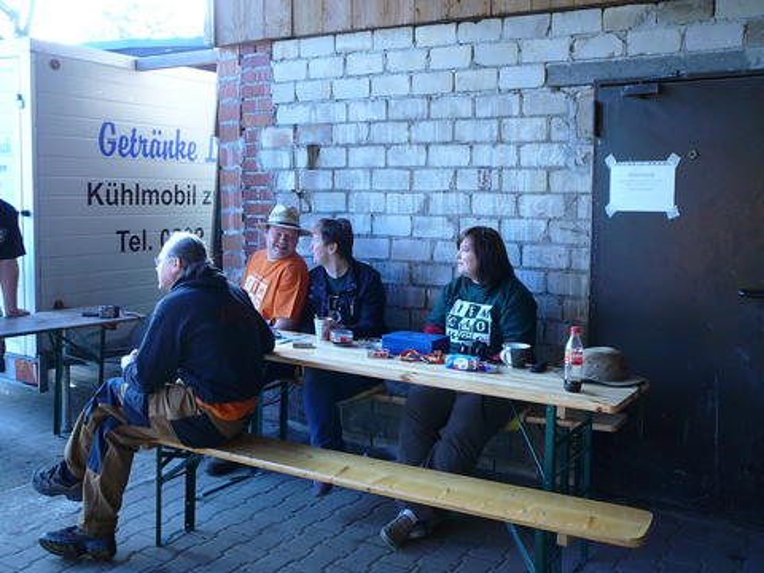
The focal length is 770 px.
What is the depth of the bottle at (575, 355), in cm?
292.7
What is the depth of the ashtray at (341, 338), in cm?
388.7
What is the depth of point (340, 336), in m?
3.860
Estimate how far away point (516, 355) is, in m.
3.295
